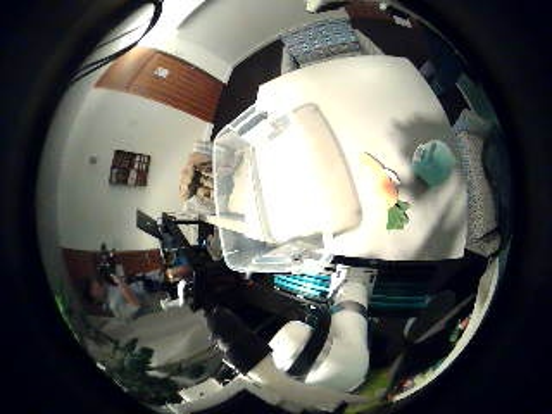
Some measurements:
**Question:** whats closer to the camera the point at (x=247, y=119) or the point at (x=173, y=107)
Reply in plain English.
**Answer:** In this photo, of the point at (x=247, y=119) and the point at (x=173, y=107), the one closer to the camera is the point at (x=247, y=119).

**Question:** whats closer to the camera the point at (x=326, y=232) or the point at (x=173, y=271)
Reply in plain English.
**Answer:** In this photo, of the point at (x=326, y=232) and the point at (x=173, y=271), the one closer to the camera is the point at (x=326, y=232).

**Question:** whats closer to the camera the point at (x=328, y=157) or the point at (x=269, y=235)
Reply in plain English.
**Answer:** In this photo, of the point at (x=328, y=157) and the point at (x=269, y=235), the one closer to the camera is the point at (x=328, y=157).

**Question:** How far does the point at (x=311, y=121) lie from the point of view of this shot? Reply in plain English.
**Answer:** From the lens, the point at (x=311, y=121) is about 41.5 cm away.

